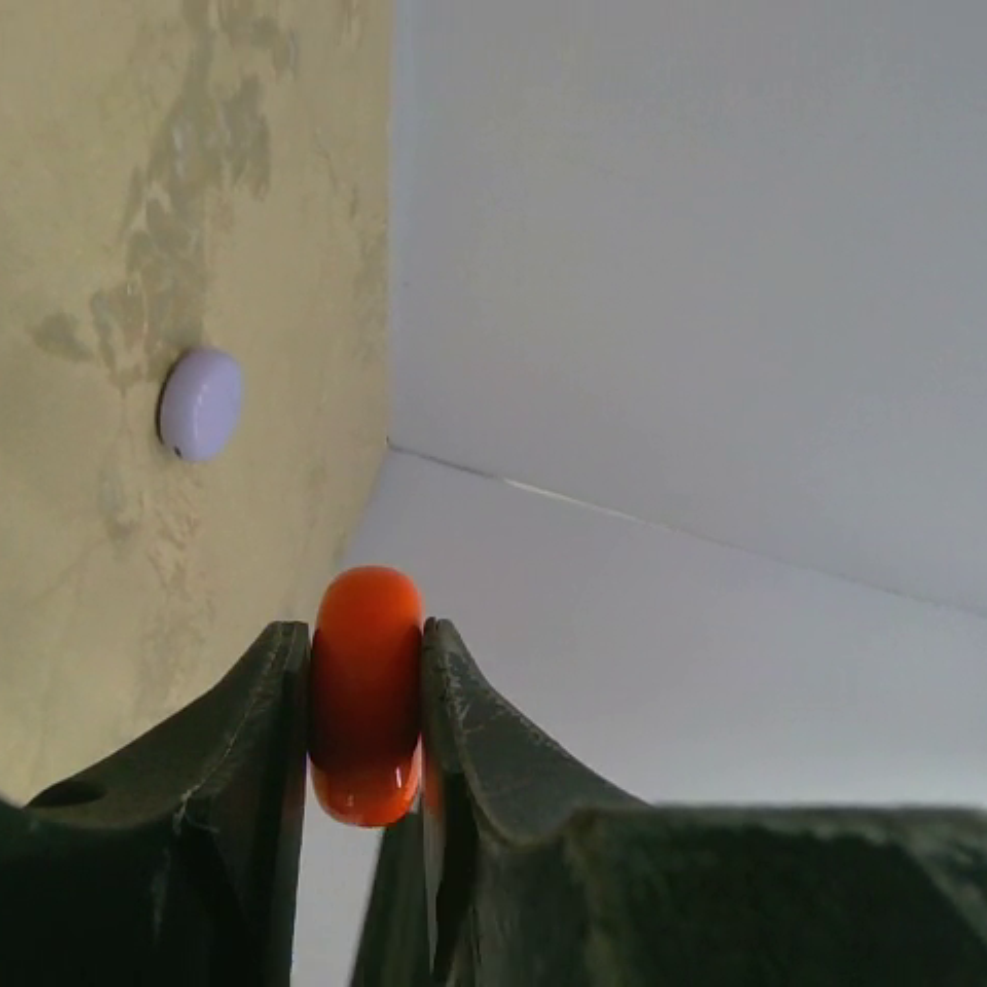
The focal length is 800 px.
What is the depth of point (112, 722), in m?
0.377
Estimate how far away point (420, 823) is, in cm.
28.1
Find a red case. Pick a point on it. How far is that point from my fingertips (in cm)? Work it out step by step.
Where the fingertips would meet: at (363, 635), depth ≈ 14.8 cm
Red case: at (367, 696), depth ≈ 13.4 cm
Ahead = object depth - fingertip depth = 13.4 - 14.8 = -1.4 cm
Right of the fingertips ≈ 0.1 cm
Down from the fingertips ≈ 0.8 cm
Total distance = √(ahead² + right² + down²) = √((-1.4)² + 0.1² + 0.8²) = 1.6 cm
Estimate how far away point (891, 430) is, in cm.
67.7
